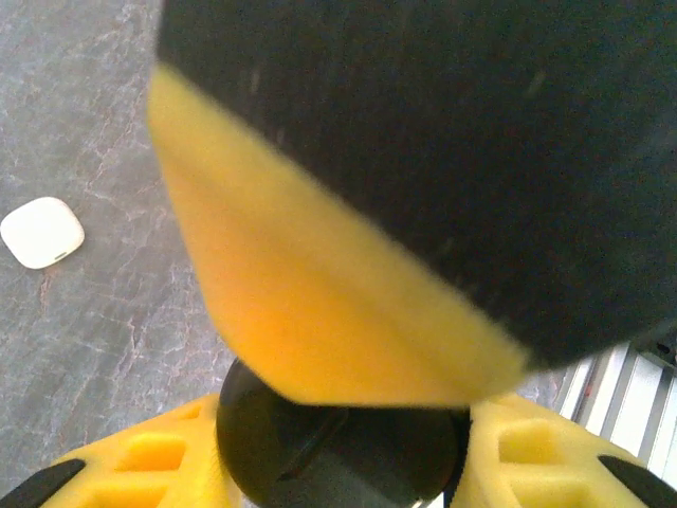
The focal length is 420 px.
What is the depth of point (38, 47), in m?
0.359
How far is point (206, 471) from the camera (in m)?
0.062
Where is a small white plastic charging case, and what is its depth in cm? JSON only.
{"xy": [43, 230], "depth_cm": 28.5}
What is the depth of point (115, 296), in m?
0.293
